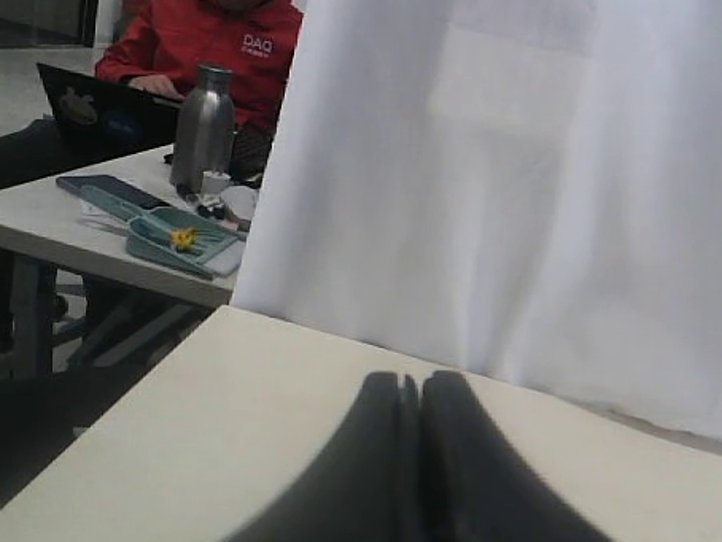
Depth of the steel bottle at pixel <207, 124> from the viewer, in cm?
Close to 99.1 cm.
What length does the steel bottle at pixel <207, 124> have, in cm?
That's around 17.7 cm.
